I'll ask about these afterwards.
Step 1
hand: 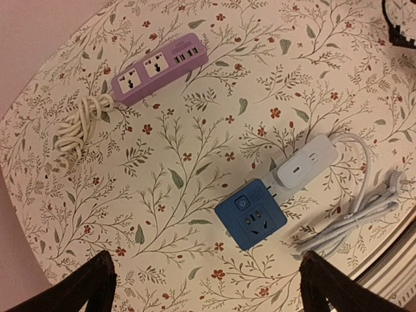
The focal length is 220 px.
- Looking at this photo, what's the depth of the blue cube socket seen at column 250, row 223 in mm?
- 219 mm.
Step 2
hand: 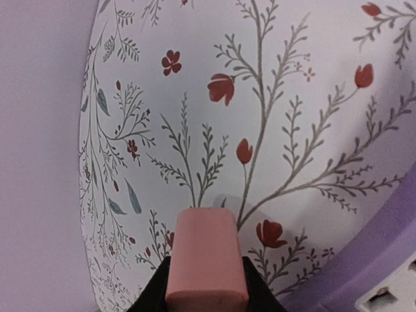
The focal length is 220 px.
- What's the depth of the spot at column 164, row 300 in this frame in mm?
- 63 mm.
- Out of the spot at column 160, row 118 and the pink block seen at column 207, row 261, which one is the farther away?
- The spot at column 160, row 118.
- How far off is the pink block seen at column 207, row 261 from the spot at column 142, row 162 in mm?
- 102 mm.
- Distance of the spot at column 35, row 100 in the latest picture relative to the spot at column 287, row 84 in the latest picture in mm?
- 229 mm.
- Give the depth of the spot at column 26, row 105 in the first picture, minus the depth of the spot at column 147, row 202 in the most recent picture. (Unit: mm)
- 243 mm.
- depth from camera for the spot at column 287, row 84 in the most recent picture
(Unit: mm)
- 84 mm.
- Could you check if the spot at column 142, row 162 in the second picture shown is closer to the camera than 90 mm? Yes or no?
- No.
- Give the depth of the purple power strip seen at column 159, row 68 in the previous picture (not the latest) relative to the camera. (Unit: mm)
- 317 mm.
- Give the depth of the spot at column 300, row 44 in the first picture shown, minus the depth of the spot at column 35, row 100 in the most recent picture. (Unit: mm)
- 142 mm.
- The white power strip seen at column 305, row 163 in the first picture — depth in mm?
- 233 mm.
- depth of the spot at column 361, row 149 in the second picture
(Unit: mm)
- 69 mm.
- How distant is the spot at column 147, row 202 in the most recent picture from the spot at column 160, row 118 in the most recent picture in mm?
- 65 mm.
